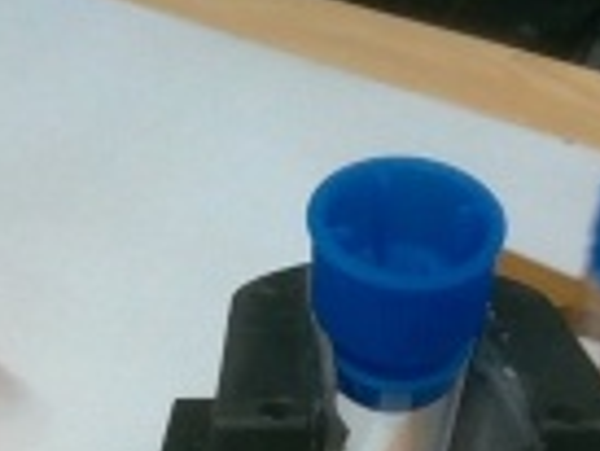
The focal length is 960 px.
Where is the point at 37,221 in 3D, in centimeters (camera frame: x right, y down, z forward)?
(-11.2, -0.1, 40.8)

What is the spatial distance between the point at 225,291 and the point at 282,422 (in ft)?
0.946

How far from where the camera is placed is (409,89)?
51.0 cm

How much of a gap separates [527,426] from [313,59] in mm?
485

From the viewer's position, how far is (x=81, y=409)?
31.6 cm

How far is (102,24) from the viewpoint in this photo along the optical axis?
1.853 ft

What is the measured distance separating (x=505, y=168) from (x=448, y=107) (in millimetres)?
57

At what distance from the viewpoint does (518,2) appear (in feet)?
5.469

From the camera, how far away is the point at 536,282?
0.712ft

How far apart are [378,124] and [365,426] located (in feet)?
1.214

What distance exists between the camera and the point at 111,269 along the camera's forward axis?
0.376 m

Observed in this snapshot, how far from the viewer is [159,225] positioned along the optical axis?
39.7 centimetres

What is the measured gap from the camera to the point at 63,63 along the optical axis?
0.528m

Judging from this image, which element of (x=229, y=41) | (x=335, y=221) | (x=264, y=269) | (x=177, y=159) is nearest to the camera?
(x=335, y=221)

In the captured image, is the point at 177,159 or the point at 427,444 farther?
the point at 177,159

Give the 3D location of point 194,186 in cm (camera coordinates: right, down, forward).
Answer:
(-4.6, -1.7, 41.9)

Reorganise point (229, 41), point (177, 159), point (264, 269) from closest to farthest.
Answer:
point (264, 269), point (177, 159), point (229, 41)

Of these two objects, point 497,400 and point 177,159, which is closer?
point 497,400

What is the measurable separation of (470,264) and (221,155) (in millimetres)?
371

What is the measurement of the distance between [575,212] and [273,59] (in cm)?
19.6

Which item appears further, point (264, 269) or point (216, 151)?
point (216, 151)

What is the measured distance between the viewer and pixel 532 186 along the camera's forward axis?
0.395 m

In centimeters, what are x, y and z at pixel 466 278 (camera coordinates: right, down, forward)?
(1.2, 0.4, 6.9)
